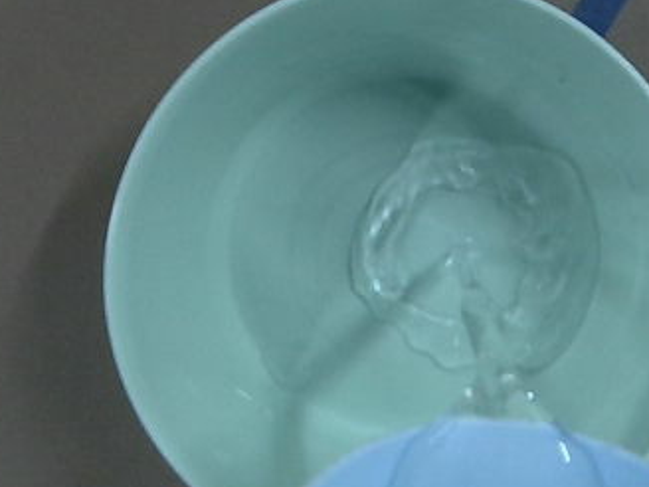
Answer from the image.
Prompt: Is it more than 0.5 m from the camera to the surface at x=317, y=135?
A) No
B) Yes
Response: A) No

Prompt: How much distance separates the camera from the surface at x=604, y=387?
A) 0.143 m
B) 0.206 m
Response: B) 0.206 m

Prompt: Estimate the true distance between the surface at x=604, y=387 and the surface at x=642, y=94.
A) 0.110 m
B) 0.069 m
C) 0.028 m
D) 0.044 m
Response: B) 0.069 m

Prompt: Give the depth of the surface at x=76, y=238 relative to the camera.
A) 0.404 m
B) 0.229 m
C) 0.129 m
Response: B) 0.229 m

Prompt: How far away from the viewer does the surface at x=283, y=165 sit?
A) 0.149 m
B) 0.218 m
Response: B) 0.218 m

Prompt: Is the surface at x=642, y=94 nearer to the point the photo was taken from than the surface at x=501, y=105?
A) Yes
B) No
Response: A) Yes

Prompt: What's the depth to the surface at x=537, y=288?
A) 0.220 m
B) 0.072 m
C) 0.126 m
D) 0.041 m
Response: A) 0.220 m

